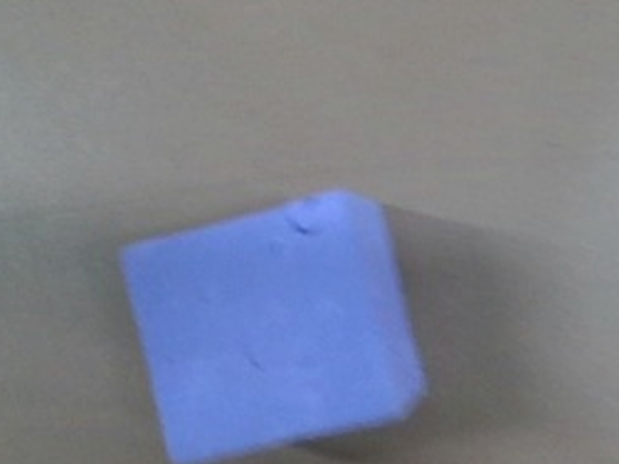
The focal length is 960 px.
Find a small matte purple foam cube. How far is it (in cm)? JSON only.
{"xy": [272, 312], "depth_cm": 24.3}
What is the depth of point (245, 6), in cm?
30.3
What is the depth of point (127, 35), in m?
0.307
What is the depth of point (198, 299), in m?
0.246
